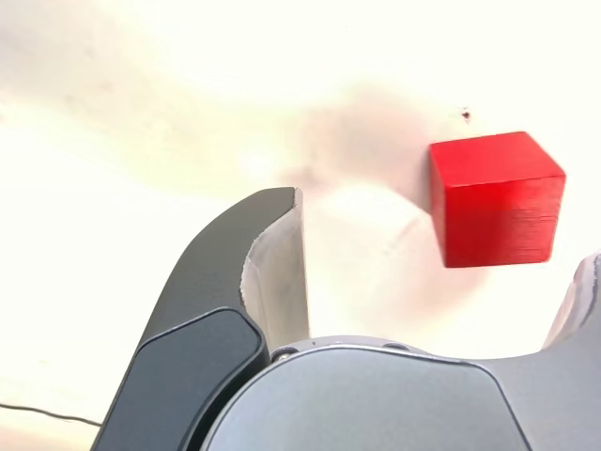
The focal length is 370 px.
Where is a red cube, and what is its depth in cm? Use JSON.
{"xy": [495, 185], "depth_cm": 12.8}
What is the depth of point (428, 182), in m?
0.17
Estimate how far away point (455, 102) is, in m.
0.15
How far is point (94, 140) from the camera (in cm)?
18.9
